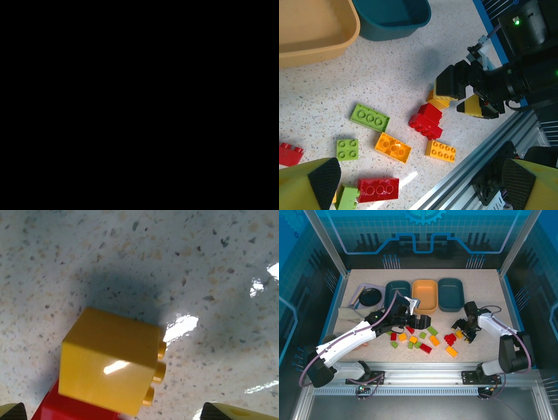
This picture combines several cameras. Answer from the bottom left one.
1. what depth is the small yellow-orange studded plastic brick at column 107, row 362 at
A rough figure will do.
About 8 cm.
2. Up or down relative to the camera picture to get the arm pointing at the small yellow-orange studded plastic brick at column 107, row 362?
Up.
